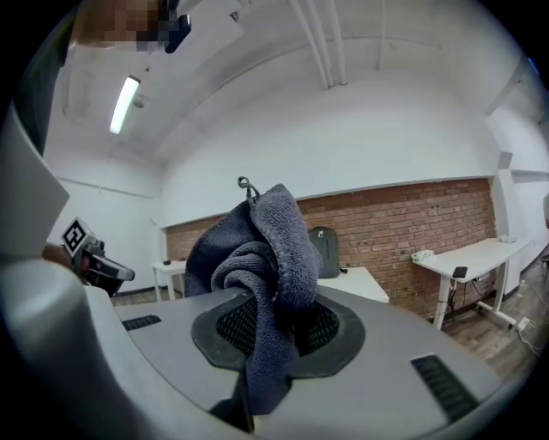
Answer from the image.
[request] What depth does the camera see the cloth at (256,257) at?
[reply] 9.6 centimetres
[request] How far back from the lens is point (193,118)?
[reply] 168.9 centimetres
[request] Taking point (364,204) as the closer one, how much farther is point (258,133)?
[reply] 39.9 centimetres
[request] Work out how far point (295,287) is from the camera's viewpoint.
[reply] 7.0 centimetres
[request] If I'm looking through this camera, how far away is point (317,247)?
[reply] 95.0 centimetres
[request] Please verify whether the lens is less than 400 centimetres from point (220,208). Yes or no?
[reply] yes
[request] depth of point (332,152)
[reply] 104.3 centimetres
